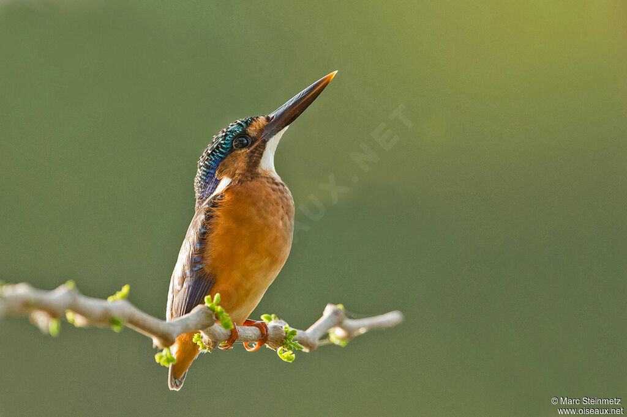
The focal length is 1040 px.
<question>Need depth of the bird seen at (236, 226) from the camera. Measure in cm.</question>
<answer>About 41.2 centimetres</answer>
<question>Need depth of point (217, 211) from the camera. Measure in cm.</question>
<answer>About 41.8 centimetres</answer>
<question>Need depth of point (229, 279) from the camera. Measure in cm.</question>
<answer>About 40.9 centimetres</answer>
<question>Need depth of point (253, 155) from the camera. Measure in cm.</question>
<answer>About 42.8 centimetres</answer>
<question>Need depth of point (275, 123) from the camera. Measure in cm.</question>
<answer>About 42.7 centimetres</answer>
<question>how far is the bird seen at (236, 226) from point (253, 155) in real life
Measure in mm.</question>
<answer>About 33 millimetres</answer>
